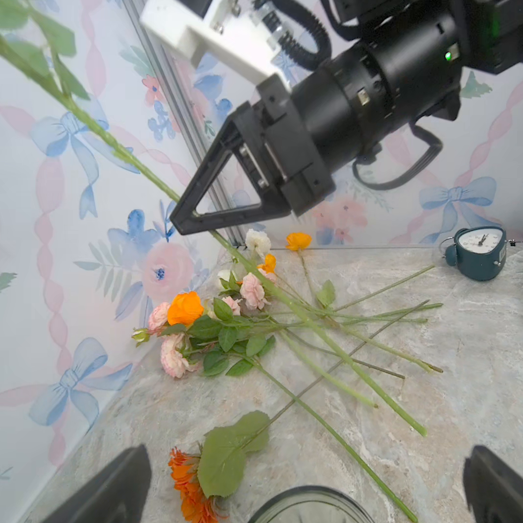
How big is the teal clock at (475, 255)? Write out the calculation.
Real size: about 9.0 cm
Opposite edges: (475, 228), (475, 279)
Size in the image = 279 - 228 = 51 px
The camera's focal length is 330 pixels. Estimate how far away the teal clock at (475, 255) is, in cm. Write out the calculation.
Depth = focal length * real size / size in the image = 330 * 9.0 / 51 = 58.2 cm
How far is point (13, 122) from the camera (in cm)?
48.0
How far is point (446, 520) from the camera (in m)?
0.351
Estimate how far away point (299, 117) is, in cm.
17.6
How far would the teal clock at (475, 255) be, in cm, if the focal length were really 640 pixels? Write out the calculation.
Depth = focal length * real size / size in the image = 640 * 9.0 / 51 = 112.9 cm
